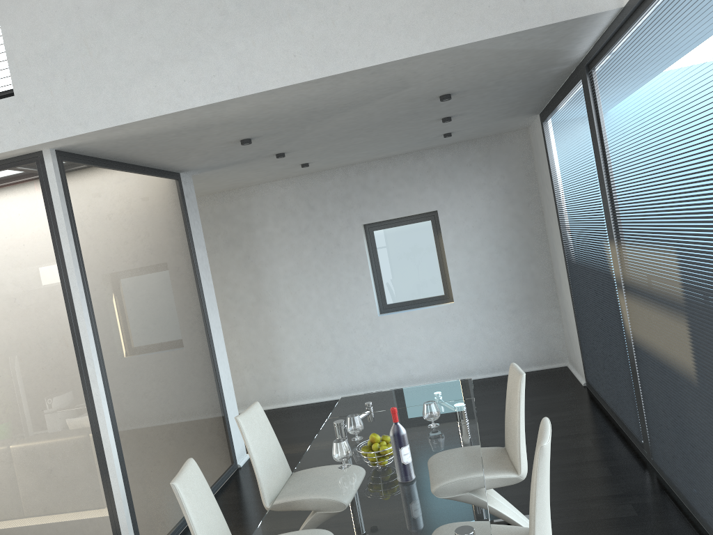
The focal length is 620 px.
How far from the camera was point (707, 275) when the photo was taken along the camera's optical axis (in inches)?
101

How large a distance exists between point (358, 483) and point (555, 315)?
15.6 feet

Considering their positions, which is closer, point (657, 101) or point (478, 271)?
point (657, 101)

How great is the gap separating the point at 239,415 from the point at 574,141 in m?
3.18

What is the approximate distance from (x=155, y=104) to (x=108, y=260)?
4.04ft

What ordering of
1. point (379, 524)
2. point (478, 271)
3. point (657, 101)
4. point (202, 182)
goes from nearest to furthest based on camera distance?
point (379, 524)
point (657, 101)
point (202, 182)
point (478, 271)

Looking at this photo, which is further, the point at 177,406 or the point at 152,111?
the point at 177,406

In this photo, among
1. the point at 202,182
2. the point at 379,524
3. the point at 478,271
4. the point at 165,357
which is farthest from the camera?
the point at 478,271

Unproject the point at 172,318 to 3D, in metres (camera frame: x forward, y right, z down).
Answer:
(4.87, -1.45, 0.40)

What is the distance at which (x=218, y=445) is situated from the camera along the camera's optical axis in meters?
5.30

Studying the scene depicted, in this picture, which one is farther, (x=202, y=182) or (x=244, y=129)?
(x=202, y=182)

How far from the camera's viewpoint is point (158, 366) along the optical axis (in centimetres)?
453

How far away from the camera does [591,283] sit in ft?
16.3

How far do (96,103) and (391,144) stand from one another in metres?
3.25

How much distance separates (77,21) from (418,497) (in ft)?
10.2

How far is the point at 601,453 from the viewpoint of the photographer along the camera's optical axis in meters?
4.43

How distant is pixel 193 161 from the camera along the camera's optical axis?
5060 mm

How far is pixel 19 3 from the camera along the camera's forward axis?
3.52 metres

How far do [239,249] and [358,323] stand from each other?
170 centimetres

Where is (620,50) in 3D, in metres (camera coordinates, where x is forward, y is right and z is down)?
(3.19, 1.36, -1.12)

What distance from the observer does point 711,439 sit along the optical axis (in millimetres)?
2895

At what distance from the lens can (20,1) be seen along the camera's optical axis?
351 cm

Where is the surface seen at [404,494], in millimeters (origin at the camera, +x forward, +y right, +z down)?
(2576, 199, 948)
